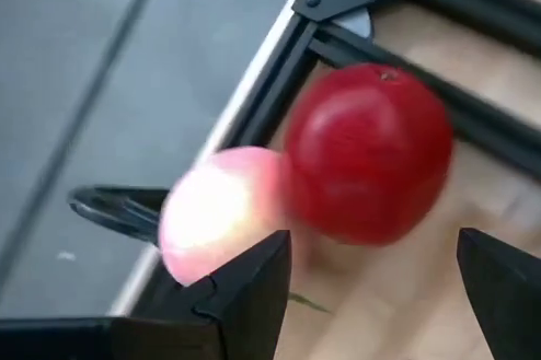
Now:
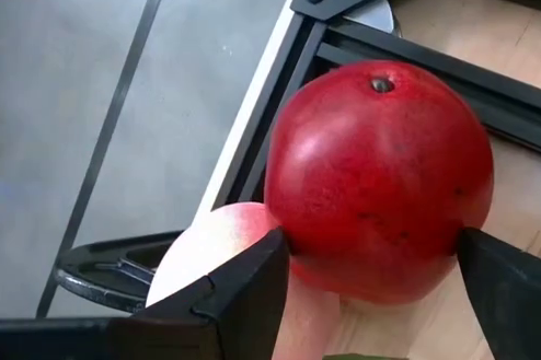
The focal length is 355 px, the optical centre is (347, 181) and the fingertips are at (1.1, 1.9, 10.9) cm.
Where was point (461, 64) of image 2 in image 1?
[417, 68]
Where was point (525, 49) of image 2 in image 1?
[464, 63]
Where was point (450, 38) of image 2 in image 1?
[411, 49]
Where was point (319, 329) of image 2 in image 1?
[305, 257]
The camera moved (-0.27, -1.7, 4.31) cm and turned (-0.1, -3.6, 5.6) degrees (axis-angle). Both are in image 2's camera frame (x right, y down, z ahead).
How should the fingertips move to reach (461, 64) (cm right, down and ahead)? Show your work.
Same point in image 1: (417, 68)
Lens distortion: small
Corrected for the turn = (417, 68) rotated by (0.1, 3.6, -5.6) degrees = (429, 58)
Disparity in x = 429 - 461 = -32 px
Pixels from centre = 429 - 347 = 82 px
Depth = (focal length × move right - pixels from centre × move ahead) / disparity = (355 × (-0.27) - 82 × 4.31) / (-32) = (-95.85 - 353.42) / (-32) = -449.27 / (-32) = 14.0 cm
Right of the camera = (x - centre x) × depth / focal length = (461 - 347) × 14.0 / 355 = 4.5 cm
Down from the camera = (y - centre y) × depth / focal length = (64 - 181) × 14.0 / 355 = -4.6 cm
Offset = (right, down, depth) - fingertips = (4.5, -4.6, 14.0) - (1.1, 1.9, 10.9) = (3.4, -6.5, 3.1) cm
Between the fingers? no
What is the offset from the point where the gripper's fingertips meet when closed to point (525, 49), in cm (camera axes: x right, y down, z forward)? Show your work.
Same point in image 1: (464, 63)
Lens distortion: small
Corrected for the turn = (464, 63) rotated by (0.1, 3.6, -5.6) degrees = (477, 47)
Disparity in x = 477 - 525 = -48 px
Pixels from centre = 477 - 347 = 130 px
Depth = (focal length × move right - pixels from centre × move ahead) / disparity = (355 × (-0.27) - 130 × 4.31) / (-48) = (-95.85 - 560.3) / (-48) = -656.15 / (-48) = 13.7 cm
Right of the camera = (x - centre x) × depth / focal length = (525 - 347) × 13.7 / 355 = 6.9 cm
Down from the camera = (y - centre y) × depth / focal length = (49 - 181) × 13.7 / 355 = -5.1 cm
Offset = (right, down, depth) - fingertips = (6.9, -5.1, 13.7) - (1.1, 1.9, 10.9) = (5.8, -7.0, 2.8) cm
Between the fingers? no
